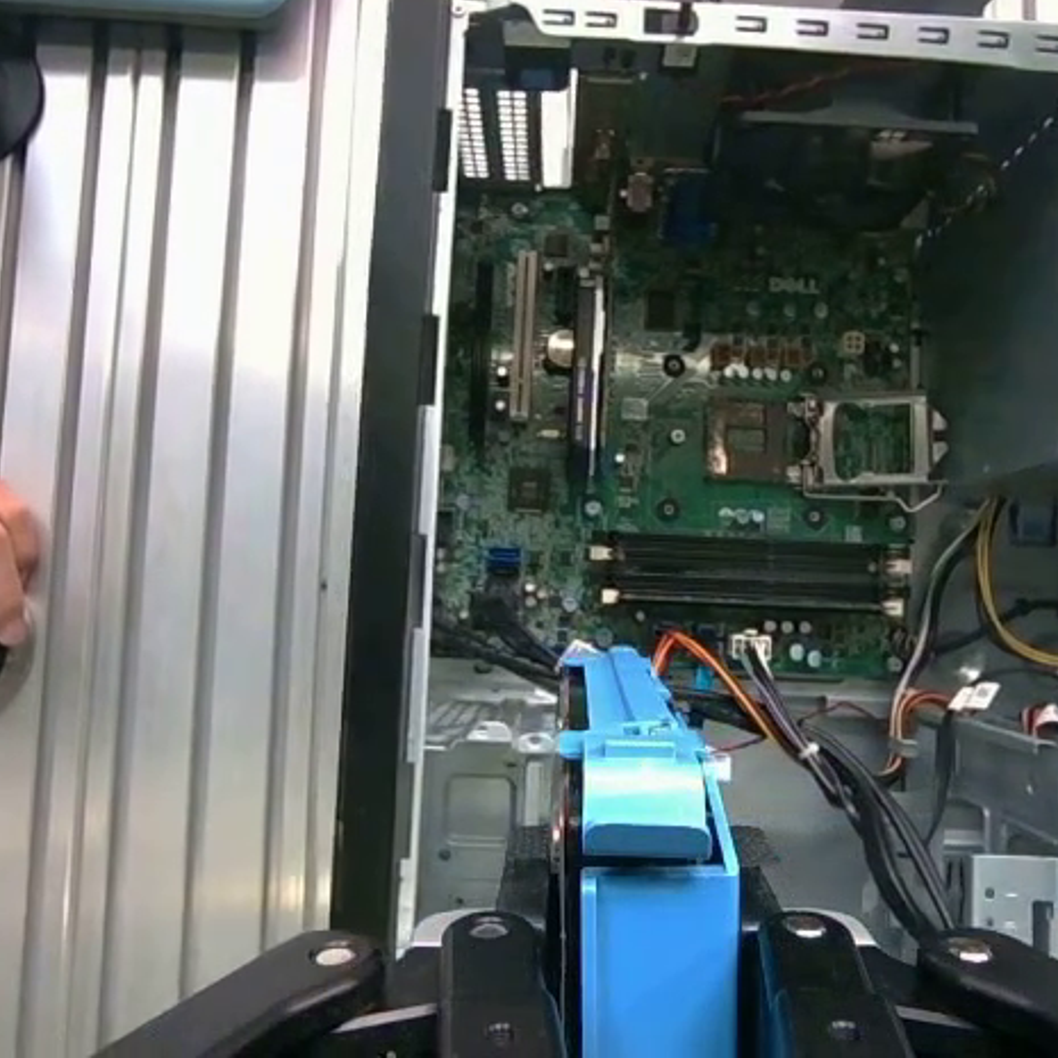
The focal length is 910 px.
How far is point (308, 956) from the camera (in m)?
0.104
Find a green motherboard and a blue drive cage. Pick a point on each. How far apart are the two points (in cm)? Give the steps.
Green motherboard: pixel (640, 362), depth ~ 46.6 cm
Blue drive cage: pixel (660, 865), depth ~ 12.2 cm
Gap in the image plane ~ 13.0 cm
Depth gap = 46.6 - 12.2 = 34.4 cm
Distance = sqrt(gap in the image plane**2 + depth gap**2) = sqrt(13.0**2 + 34.4**2) = 36.8 cm
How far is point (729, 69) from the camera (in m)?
0.332
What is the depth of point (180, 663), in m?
0.466
